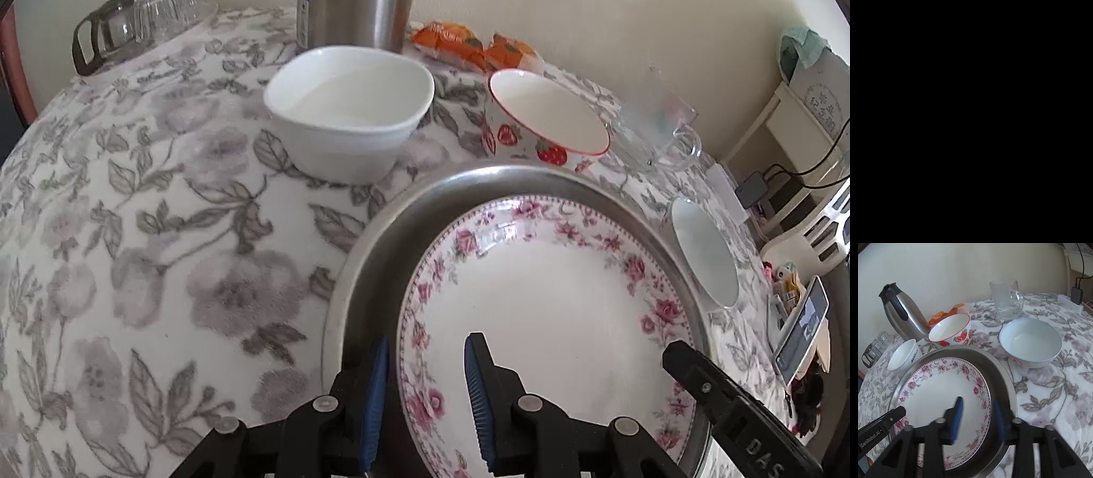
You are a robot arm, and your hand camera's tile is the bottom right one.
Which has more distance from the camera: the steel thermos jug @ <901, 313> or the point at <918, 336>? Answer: the point at <918, 336>
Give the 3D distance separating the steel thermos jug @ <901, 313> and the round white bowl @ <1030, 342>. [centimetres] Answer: 35.9 cm
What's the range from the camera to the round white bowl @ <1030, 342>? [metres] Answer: 0.202 m
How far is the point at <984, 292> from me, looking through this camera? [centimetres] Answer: 47.2 cm
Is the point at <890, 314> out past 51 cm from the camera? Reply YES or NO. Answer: NO
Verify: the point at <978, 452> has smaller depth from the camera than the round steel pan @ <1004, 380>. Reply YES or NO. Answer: YES
